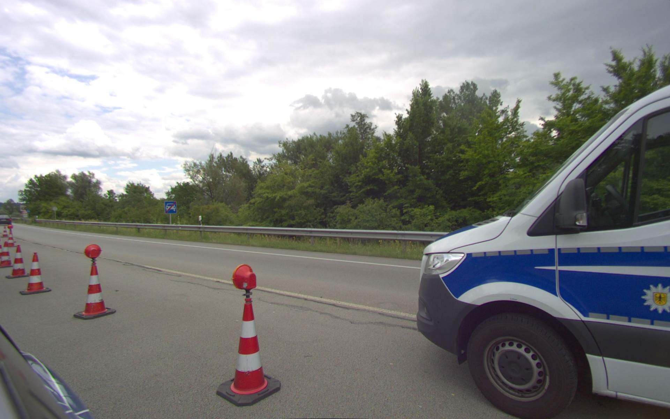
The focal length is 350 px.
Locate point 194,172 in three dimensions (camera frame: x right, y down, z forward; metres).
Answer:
(-19.60, -5.04, 50.44)

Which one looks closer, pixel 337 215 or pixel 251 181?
pixel 337 215

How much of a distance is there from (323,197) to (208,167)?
37558 mm

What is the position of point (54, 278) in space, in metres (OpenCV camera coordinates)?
(-6.49, 1.61, 8.21)

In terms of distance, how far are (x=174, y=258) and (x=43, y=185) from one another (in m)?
81.2

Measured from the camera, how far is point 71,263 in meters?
10.8

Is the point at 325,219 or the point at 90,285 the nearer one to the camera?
the point at 90,285

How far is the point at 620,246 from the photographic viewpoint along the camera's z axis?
6.79 feet

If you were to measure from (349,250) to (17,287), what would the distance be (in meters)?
9.52

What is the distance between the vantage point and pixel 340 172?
2285 cm

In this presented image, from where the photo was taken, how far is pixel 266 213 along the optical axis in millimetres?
22376

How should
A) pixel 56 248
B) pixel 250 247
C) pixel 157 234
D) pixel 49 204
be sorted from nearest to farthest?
pixel 250 247
pixel 56 248
pixel 157 234
pixel 49 204

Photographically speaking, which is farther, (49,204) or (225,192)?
(49,204)

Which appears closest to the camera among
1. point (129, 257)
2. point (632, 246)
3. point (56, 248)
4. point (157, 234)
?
point (632, 246)

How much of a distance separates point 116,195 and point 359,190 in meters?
57.5

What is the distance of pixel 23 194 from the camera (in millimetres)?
70576

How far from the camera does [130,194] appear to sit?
58.9 m

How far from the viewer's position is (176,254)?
41.1 ft

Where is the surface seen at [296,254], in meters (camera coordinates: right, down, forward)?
(-1.19, 1.58, 12.40)

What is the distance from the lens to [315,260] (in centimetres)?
1041

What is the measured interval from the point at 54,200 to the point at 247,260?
79.3 meters

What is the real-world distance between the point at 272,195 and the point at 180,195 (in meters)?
37.9

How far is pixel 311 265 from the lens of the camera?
959cm
